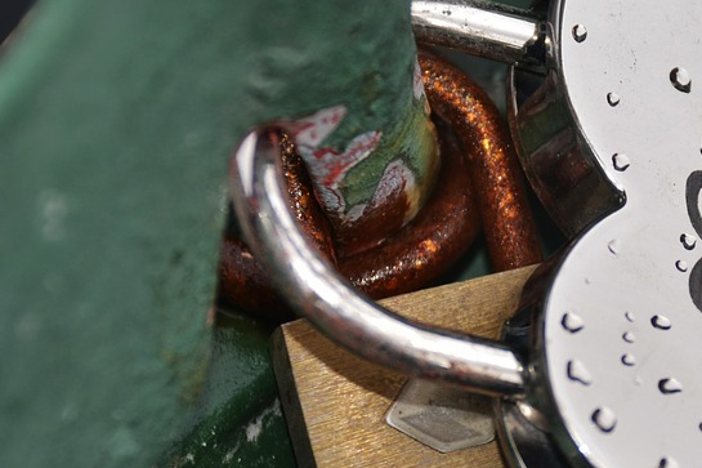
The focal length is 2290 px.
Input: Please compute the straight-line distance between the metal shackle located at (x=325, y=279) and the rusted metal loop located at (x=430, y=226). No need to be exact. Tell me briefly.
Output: Looks like 2 centimeters.
